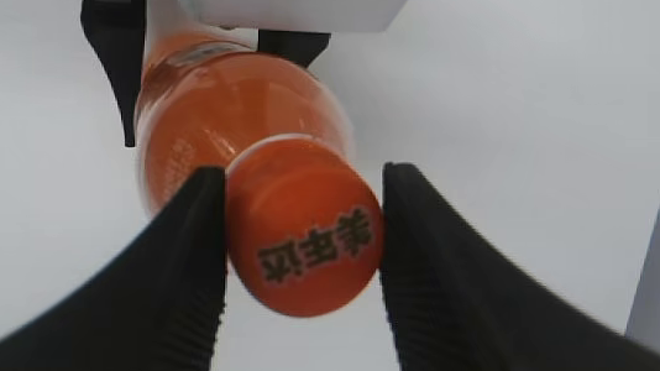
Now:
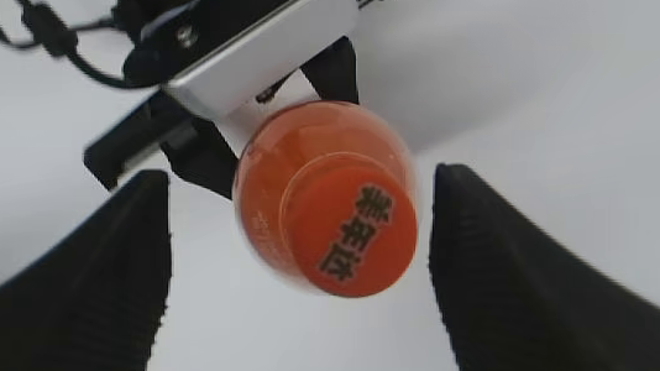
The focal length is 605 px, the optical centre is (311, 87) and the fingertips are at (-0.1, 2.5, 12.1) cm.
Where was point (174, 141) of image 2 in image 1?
out of view
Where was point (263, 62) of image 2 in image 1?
[281, 3]
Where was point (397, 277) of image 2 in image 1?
[331, 310]
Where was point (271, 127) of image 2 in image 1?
[240, 61]
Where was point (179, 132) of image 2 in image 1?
out of view
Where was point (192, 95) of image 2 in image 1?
out of view
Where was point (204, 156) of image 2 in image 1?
[125, 32]
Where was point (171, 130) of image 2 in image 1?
out of view
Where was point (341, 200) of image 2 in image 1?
[326, 205]
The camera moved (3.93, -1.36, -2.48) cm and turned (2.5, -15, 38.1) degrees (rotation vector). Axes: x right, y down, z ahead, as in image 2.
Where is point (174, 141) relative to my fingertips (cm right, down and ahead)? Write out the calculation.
Same point in image 1: out of view, so can't triangulate
Estimated depth ≈ 28.5 cm
Right of the camera = (x - centre x) × depth / focal length = (174 - 311) × 28.5 / 605 = -6.5 cm
Down from the camera = (y - centre y) × depth / focal length = (141 - 87) × 28.5 / 605 = 2.5 cm
From the fingertips = (right, down, depth) - fingertips = (-6.5, 2.5, 28.5) - (-0.1, 2.5, 12.1) = (-6.4, 0.0, 16.4) cm
Between the fingers? no
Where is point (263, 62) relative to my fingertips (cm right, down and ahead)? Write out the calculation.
Same point in image 1: (281, 3)
Lens distortion: small
With the camera's turn undone = (281, 3) rotated by (-2.5, 15, -38.1) degrees = (392, 13)
Shift in x = 392 - 263 = 129 px
Pixels from centre = 392 - 311 = 81 px
Depth = (focal length × move right - pixels from centre × move ahead) / shift = (605 × 3.93 - 81 × (-2.48)) / 129 = (2377.65 - (-200.88)) / 129 = 2578.53 / 129 = 20.0 cm
Right of the camera = (x - centre x) × depth / focal length = (263 - 311) × 20.0 / 605 = -1.6 cm
Down from the camera = (y - centre y) × depth / focal length = (62 - 87) × 20.0 / 605 = -0.8 cm
From the fingertips = (right, down, depth) - fingertips = (-1.6, -0.8, 20.0) - (-0.1, 2.5, 12.1) = (-1.5, -3.3, 7.9) cm
Between the fingers? no
